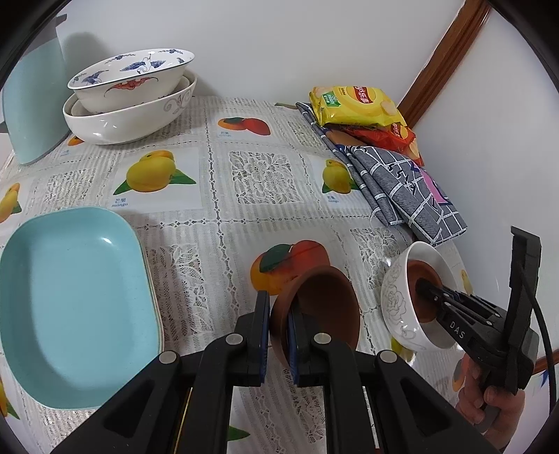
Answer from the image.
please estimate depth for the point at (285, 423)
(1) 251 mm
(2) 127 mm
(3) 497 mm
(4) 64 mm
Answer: 2
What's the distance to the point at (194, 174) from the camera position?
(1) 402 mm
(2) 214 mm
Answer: 2
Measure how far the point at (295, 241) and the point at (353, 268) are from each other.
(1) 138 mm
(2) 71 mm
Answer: 2
